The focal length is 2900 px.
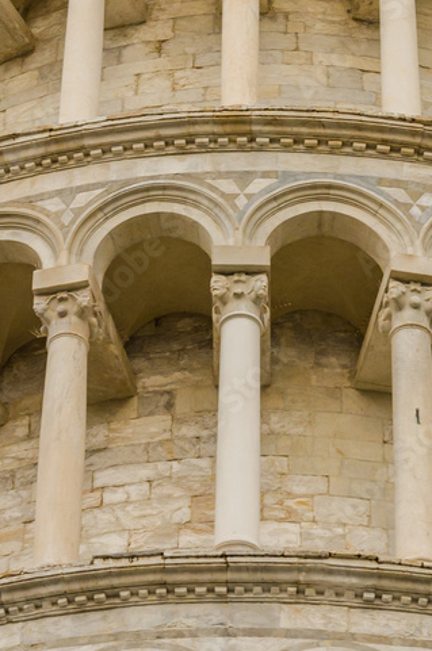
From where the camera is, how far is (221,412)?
1964 cm

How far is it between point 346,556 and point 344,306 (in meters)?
3.62

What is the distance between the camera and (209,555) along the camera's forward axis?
18.4 meters

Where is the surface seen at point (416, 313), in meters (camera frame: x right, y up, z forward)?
(1.41, 0.09, 20.45)

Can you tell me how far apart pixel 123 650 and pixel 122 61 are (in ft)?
23.0

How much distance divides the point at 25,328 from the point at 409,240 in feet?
10.2

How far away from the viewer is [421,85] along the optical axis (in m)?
23.5

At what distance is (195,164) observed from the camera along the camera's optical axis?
21248mm

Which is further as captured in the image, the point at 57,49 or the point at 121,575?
the point at 57,49

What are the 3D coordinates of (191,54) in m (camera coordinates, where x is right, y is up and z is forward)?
(-0.20, 2.22, 23.72)

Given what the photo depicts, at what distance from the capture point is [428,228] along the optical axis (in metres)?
20.9

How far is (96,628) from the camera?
1842cm

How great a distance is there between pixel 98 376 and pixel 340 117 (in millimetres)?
2600

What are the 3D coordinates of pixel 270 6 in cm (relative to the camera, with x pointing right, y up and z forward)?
(45, 264, 2398)

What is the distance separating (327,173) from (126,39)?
11.3ft

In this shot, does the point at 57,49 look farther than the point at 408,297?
Yes

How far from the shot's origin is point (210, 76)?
23.5 metres

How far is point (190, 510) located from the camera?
20.5m

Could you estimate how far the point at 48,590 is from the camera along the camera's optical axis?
60.8 ft

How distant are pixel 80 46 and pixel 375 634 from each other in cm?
615

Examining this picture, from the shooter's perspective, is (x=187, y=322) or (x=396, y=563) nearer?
(x=396, y=563)
